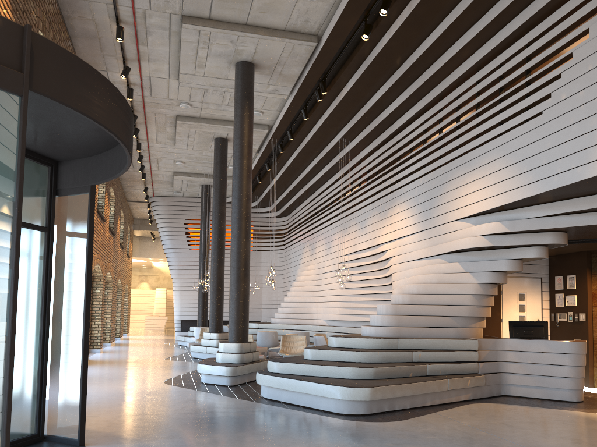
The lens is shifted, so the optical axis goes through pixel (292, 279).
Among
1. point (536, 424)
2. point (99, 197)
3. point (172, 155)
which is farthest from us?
point (172, 155)

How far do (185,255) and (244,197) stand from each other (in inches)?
515

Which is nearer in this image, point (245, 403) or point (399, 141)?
point (245, 403)

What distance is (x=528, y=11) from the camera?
6816mm

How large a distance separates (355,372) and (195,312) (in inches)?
628

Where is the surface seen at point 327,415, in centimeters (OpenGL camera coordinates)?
(44, -171, -641)

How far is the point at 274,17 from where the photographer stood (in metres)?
8.48

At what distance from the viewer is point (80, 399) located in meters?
4.75

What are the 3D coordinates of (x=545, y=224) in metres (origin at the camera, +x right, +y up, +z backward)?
(3.59, 0.78, -7.29)

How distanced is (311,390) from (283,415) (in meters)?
0.59

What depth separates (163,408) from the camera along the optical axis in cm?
664

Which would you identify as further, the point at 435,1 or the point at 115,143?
the point at 435,1

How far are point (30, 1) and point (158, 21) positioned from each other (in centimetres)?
241

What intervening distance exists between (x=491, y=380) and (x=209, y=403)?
4.39 meters

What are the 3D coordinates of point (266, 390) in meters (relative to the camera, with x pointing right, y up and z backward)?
(-0.39, -1.65, -7.56)

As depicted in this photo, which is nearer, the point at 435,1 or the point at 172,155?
the point at 435,1

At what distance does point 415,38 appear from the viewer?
8.35 meters

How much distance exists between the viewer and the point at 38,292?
488cm

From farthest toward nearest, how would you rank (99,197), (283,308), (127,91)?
(283,308) → (99,197) → (127,91)

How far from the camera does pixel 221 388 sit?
28.0ft

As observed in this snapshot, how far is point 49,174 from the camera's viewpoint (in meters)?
5.01

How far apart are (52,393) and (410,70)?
7.71 m

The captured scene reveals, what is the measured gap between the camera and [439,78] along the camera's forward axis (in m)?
9.00
